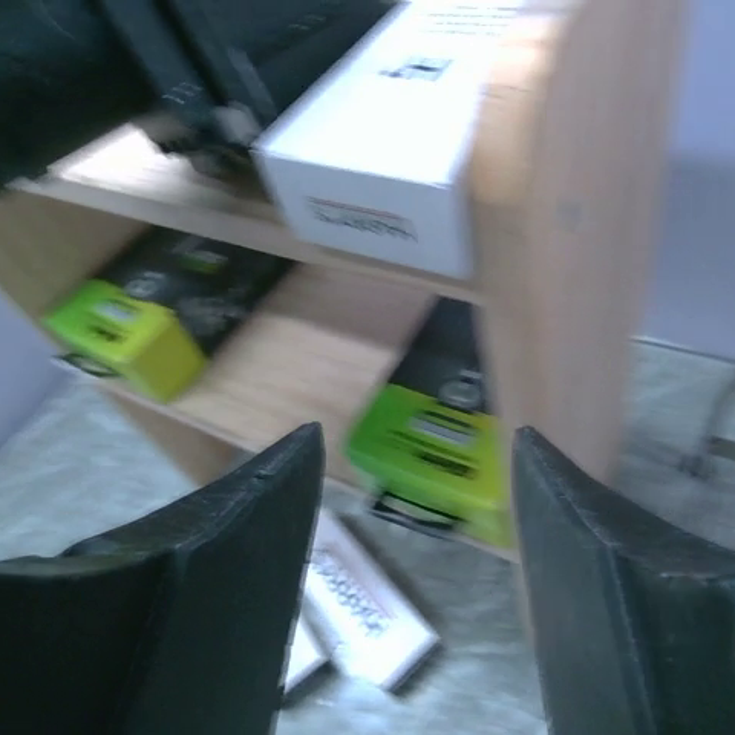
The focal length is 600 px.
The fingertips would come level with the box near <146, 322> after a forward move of 20.8 centimeters.
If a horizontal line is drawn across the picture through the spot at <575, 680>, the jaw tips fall above it.
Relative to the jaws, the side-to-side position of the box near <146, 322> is 19.9 centimeters to the left.
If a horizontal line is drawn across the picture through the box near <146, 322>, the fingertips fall below it.
